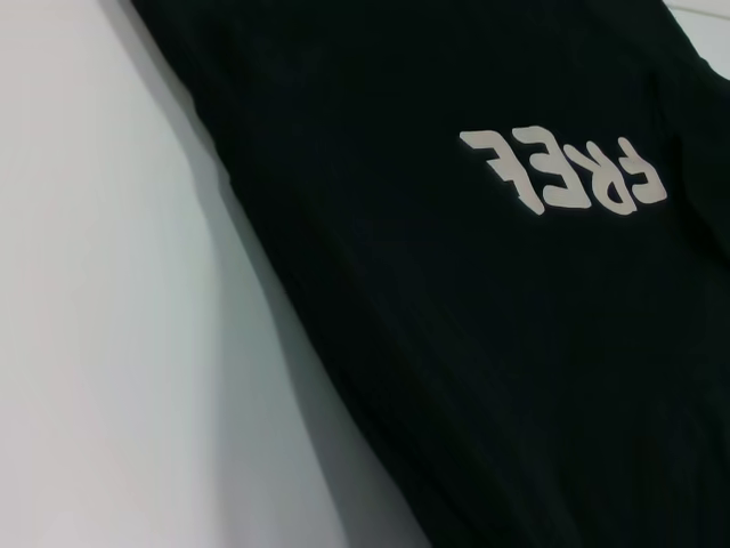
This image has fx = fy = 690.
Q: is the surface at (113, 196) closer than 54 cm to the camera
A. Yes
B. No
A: A. Yes
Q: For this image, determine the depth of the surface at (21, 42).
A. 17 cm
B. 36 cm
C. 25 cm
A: C. 25 cm
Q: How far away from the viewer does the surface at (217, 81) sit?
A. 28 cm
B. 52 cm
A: A. 28 cm
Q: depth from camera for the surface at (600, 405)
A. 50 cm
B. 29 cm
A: B. 29 cm
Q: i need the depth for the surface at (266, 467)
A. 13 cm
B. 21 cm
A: B. 21 cm
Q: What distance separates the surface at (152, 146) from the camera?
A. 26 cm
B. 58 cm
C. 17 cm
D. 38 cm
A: A. 26 cm
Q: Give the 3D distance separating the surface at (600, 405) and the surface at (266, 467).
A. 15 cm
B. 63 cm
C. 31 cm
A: A. 15 cm
